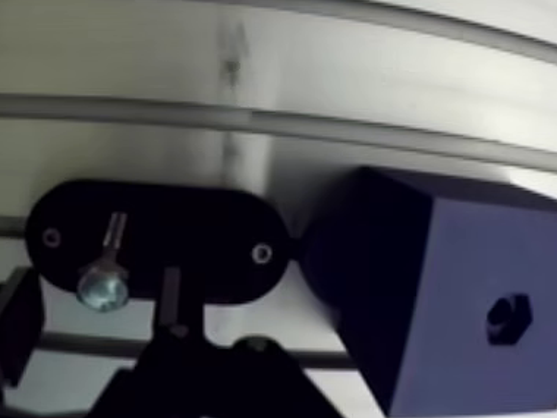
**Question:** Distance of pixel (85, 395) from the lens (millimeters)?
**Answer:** 230 mm

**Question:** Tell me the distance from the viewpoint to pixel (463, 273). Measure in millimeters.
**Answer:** 167 mm

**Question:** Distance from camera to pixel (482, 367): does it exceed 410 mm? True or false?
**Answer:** false

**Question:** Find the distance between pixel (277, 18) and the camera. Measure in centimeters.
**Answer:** 21.0 cm

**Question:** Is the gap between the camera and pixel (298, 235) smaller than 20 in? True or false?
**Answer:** true

